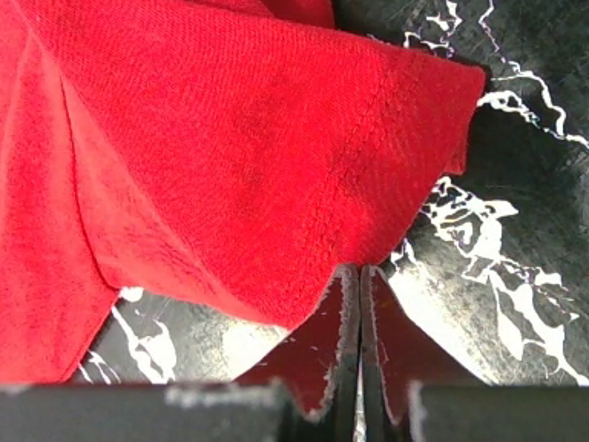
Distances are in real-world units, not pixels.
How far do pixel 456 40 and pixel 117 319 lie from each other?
174mm

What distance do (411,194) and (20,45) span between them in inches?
6.57

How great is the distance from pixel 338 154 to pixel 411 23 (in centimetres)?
4.9

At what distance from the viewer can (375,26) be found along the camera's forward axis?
0.18 m

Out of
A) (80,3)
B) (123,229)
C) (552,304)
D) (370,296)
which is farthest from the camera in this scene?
(123,229)

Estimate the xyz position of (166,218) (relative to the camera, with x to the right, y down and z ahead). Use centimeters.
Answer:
(-3.6, -0.1, 17.5)

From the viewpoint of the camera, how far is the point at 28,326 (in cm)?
26.0

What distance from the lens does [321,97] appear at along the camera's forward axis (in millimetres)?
164

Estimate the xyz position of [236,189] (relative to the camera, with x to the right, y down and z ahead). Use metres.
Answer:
(-0.016, -0.009, 0.172)

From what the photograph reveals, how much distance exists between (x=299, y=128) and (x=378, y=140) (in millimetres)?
22

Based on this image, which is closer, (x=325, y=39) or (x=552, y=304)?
(x=325, y=39)

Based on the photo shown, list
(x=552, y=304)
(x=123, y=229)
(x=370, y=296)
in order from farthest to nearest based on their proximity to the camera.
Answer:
(x=123, y=229), (x=552, y=304), (x=370, y=296)

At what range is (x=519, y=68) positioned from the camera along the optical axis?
0.553 feet

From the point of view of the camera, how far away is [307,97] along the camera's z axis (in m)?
0.17

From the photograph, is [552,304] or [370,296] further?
[552,304]

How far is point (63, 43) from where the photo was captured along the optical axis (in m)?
0.16

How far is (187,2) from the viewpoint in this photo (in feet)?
0.52

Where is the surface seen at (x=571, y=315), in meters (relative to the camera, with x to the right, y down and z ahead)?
(0.086, 0.029, 0.179)

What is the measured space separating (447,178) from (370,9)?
0.06 m

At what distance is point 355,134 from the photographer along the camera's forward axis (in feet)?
0.54

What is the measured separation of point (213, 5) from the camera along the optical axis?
6.46 inches

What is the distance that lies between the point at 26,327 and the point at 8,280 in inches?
1.01

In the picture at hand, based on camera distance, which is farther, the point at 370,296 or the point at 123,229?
the point at 123,229
